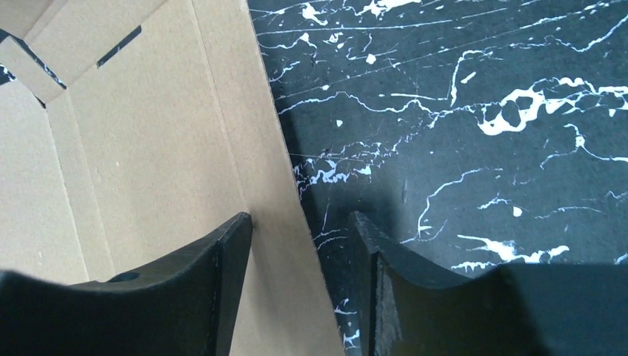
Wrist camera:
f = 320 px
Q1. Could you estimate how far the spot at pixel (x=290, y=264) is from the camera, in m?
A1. 0.150 meters.

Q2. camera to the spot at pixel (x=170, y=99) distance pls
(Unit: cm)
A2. 17.8 centimeters.

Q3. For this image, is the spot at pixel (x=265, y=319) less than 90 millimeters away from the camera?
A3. No.

